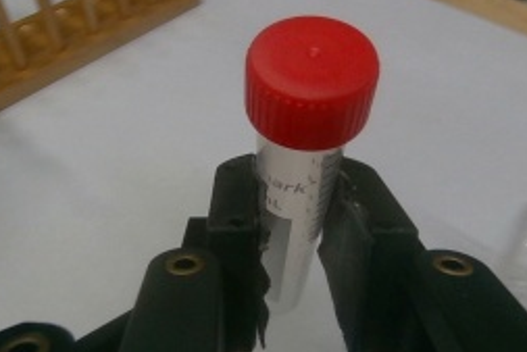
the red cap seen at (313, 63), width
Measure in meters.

0.016 m

